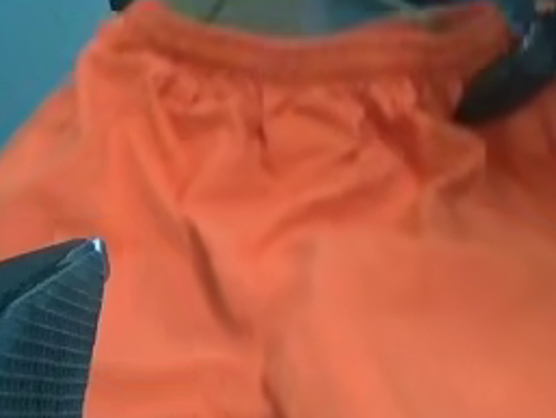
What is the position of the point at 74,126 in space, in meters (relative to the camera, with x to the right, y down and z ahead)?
(-0.098, -0.040, 0.421)

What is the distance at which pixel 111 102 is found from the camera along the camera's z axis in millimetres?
431

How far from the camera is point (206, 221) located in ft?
1.344

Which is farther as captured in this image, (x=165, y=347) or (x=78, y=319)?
(x=165, y=347)

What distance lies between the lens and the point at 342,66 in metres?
0.454

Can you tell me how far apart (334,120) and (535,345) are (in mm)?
164

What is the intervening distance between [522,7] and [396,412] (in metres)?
0.213

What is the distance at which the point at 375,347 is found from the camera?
0.338 metres

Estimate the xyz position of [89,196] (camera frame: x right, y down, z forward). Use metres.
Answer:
(-0.086, -0.006, 0.400)

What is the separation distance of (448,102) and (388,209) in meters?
0.069

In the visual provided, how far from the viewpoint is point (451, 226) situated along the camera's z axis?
42.0 cm

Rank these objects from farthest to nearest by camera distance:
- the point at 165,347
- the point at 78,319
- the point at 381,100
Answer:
1. the point at 381,100
2. the point at 165,347
3. the point at 78,319

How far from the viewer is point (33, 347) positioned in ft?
0.278

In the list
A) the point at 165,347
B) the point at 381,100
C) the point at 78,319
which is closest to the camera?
the point at 78,319

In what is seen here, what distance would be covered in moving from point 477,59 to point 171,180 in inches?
6.57

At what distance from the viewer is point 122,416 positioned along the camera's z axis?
0.334 meters

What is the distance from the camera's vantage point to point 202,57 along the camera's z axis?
0.454m

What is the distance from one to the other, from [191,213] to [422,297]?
11.8 centimetres

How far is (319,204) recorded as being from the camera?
42.3 centimetres

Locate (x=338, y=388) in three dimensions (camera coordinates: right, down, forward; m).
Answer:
(0.023, 0.067, 0.321)

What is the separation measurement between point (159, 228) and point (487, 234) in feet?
0.519
